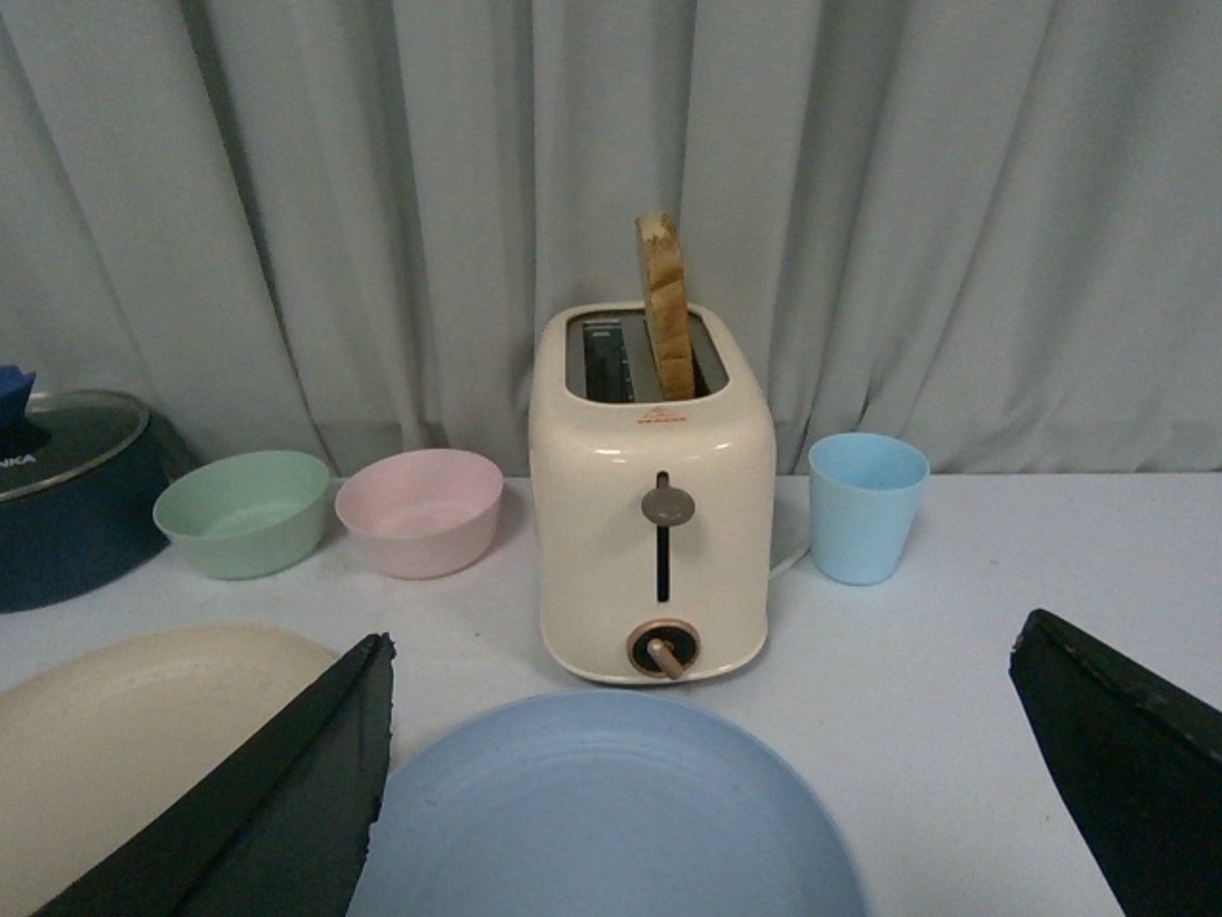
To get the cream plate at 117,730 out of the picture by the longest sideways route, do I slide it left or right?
right
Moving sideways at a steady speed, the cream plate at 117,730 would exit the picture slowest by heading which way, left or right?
right
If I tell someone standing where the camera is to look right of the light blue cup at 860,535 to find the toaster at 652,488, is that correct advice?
no
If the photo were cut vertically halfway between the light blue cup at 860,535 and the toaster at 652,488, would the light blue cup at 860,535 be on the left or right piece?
right
